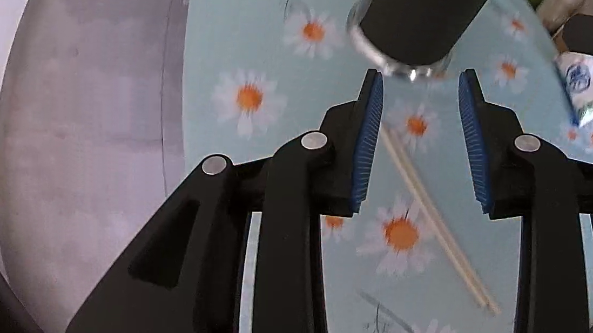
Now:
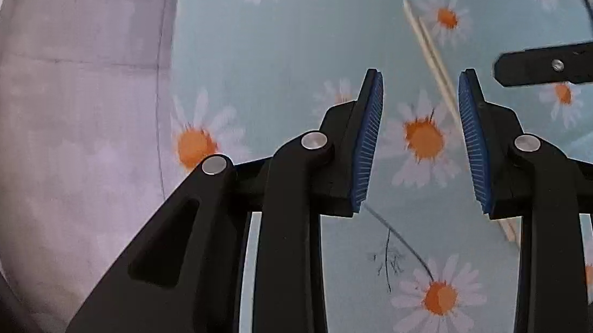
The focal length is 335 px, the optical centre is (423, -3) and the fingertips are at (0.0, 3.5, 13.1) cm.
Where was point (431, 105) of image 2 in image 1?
[405, 205]
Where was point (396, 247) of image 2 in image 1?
[384, 318]
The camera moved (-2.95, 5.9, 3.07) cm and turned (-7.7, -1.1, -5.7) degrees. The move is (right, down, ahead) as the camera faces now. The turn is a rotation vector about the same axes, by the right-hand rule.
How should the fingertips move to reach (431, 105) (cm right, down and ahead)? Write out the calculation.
In image 1: (405, 205)
Lens distortion: too large to triangulate
Depth ≈ 21.5 cm
Right of the camera ≈ 0.5 cm
Down from the camera ≈ 7.2 cm
Offset = (right, down, depth) - fingertips = (0.5, 7.2, 21.5) - (0.0, 3.5, 13.1) = (0.5, 3.7, 8.4) cm
Between the fingers? no
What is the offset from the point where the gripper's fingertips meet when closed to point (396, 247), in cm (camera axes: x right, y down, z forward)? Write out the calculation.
In image 1: (384, 318)
Lens distortion: too large to triangulate
Depth ≈ 14.6 cm
Right of the camera ≈ -1.5 cm
Down from the camera ≈ 13.8 cm
Offset = (right, down, depth) - fingertips = (-1.5, 13.8, 14.6) - (0.0, 3.5, 13.1) = (-1.5, 10.3, 1.5) cm
Between the fingers? no
